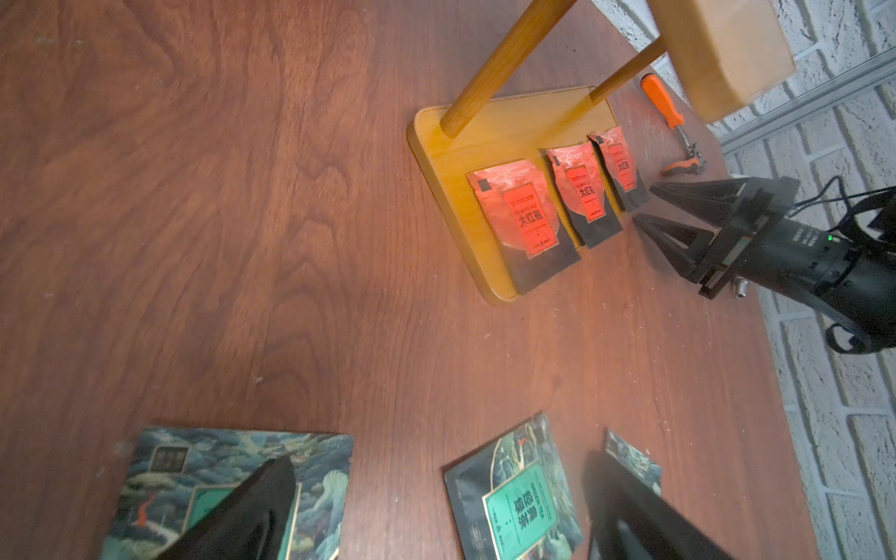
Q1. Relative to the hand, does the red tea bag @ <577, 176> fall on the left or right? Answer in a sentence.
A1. To line up with the red tea bag @ <577, 176>, the gripper must shift right.

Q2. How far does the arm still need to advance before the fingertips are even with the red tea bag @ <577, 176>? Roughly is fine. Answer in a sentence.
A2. In the gripper's forward direction, the gap from the tips to the red tea bag @ <577, 176> measures 10 inches.

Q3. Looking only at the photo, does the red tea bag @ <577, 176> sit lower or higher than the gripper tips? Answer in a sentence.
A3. In the photo, the red tea bag @ <577, 176> appears higher than the gripper tips.

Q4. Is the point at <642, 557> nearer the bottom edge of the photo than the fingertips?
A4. Yes.

